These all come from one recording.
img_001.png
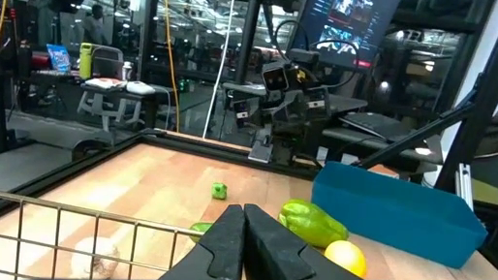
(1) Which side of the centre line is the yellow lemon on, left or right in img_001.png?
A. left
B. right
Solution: B. right
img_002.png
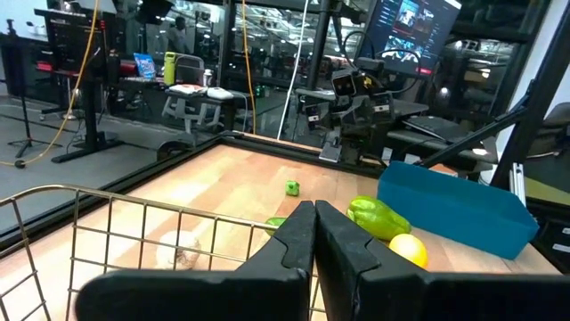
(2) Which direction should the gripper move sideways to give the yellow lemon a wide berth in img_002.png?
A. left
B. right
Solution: A. left
